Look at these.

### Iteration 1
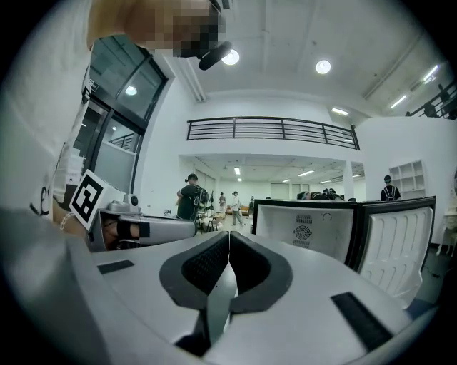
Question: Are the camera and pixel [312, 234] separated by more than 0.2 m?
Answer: yep

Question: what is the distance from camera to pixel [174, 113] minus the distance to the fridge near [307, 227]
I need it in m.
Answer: 2.13 m


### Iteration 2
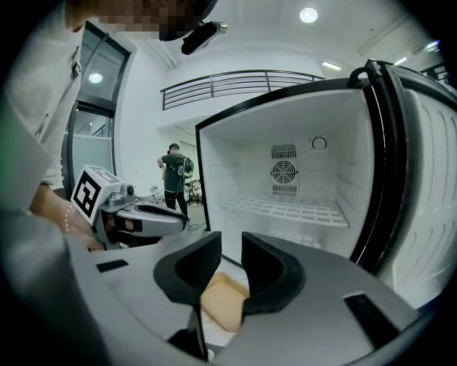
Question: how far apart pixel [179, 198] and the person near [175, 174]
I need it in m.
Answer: 0.53 m


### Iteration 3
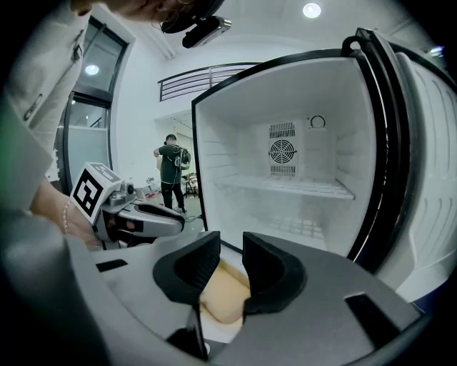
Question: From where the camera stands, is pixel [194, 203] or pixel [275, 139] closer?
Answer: pixel [275, 139]

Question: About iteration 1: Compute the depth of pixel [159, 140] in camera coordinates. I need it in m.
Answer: 2.25 m

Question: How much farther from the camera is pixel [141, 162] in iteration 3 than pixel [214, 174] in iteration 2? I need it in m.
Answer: 1.80 m


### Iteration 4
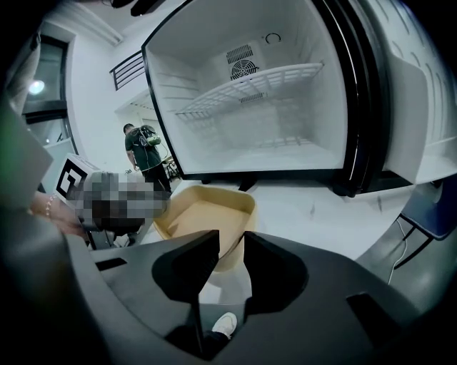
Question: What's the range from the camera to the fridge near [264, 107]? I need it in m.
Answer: 0.30 m

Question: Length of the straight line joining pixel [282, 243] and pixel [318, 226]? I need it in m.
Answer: 0.11 m

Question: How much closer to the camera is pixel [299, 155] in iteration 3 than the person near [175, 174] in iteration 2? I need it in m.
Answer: 1.60 m

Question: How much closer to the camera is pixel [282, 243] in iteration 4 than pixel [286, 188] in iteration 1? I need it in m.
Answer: 4.93 m

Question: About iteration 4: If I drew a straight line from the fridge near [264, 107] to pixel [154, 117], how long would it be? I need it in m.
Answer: 4.72 m

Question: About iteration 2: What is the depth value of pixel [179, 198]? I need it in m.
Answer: 2.13 m

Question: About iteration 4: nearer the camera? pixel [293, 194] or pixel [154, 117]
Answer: pixel [293, 194]

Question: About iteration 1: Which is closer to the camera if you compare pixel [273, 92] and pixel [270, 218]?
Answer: pixel [270, 218]

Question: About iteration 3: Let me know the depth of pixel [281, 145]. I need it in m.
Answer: 0.34 m

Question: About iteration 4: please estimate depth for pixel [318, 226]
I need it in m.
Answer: 0.13 m

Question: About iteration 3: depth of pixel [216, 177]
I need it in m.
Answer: 0.35 m

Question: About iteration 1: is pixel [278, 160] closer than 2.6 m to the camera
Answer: nope

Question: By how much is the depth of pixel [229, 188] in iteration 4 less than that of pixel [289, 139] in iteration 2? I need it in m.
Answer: 0.06 m

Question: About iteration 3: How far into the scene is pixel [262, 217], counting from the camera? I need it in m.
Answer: 0.41 m

